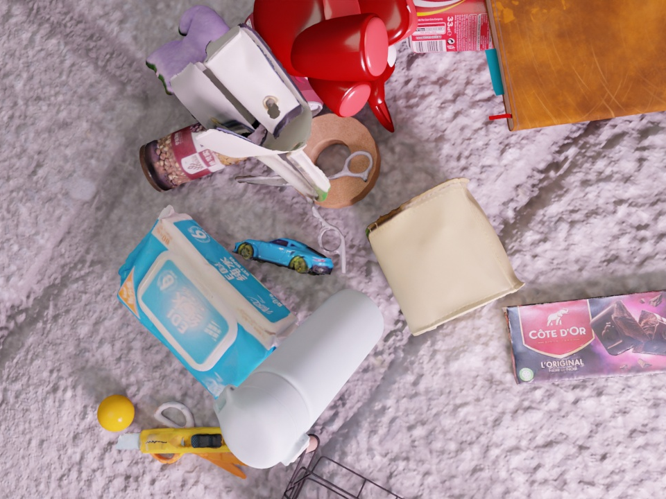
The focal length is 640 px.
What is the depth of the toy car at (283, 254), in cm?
65.3
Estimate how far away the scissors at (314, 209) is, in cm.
63.4
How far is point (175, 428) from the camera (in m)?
0.680
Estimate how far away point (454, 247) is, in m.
0.554
